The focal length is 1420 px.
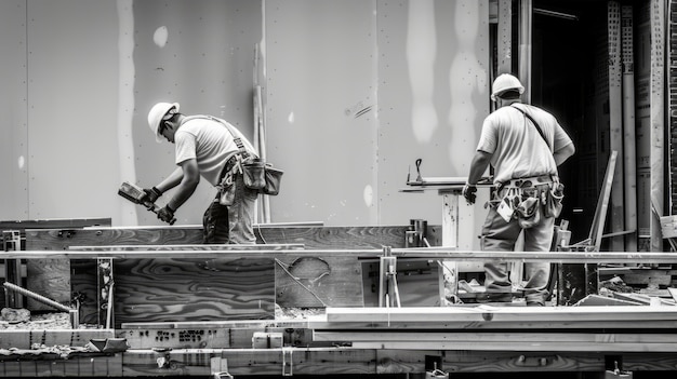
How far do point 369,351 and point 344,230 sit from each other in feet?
16.3

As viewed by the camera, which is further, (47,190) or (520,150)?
(47,190)

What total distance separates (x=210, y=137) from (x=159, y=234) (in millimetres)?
939

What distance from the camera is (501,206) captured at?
1144 centimetres

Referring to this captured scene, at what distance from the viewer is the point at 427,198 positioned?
54.0 ft

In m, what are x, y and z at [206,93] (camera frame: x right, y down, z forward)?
(-1.48, -1.08, 15.90)

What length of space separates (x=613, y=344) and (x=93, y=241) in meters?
5.51

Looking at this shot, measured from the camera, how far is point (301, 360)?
7.23 meters

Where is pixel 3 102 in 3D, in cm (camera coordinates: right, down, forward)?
(-363, -95, 1538)

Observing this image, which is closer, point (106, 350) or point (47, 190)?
point (106, 350)

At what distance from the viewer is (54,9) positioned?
15.3 m

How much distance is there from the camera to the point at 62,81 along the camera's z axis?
1552 centimetres

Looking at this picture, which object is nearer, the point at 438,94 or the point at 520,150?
the point at 520,150

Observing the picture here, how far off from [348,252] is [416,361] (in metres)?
0.86

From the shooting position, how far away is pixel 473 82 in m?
16.6

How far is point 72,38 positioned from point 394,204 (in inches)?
161

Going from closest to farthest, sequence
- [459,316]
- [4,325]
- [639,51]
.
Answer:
[459,316] → [4,325] → [639,51]

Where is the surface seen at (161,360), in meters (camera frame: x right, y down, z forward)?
(-0.89, 0.86, 7.17)

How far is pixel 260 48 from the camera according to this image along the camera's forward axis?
628 inches

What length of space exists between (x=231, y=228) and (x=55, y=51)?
4902 millimetres

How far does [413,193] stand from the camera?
16.4 m

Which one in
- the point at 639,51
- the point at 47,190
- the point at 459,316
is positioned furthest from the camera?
the point at 639,51

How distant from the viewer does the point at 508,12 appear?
55.4 ft
